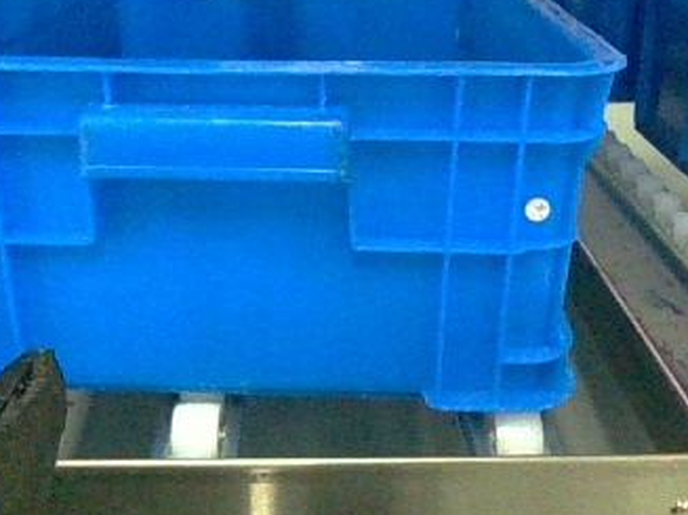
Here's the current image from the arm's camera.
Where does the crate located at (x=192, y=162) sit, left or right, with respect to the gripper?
left
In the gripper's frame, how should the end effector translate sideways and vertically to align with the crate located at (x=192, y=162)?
6.1 cm to the left, then 8.3 cm down
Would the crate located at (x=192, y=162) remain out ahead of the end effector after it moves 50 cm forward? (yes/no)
no
